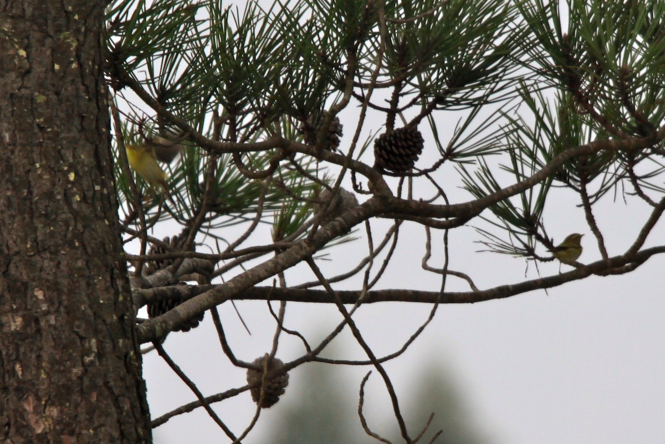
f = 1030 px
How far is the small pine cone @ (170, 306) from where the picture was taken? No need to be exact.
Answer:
1.2 metres.
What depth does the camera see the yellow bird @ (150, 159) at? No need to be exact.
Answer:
1.4 metres.
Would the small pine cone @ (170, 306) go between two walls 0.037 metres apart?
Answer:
No.
